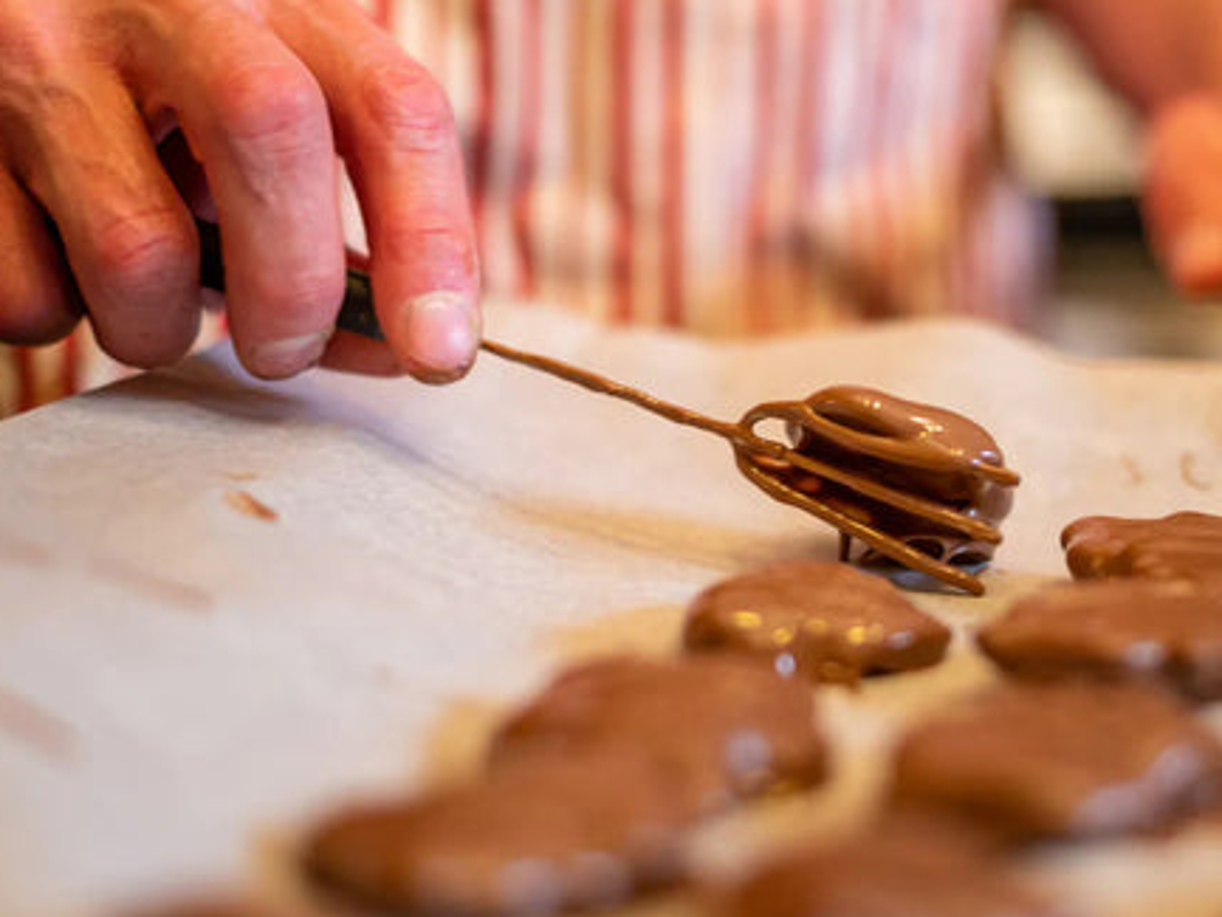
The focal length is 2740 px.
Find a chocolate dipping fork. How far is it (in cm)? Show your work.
Pixel: (763, 455)
Edge pixels: (204, 246), (1000, 540)
Size in the image = √((1000 − 204)² + (540 − 246)²) = 849 px
Physical size ≈ 15.0 cm
Depth = focal length × physical size ÷ size in the image = 2740 × 15.0 ÷ 849 = 48.4 cm
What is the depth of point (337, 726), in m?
0.39
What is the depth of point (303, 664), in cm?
40.7
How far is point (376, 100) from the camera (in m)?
0.49
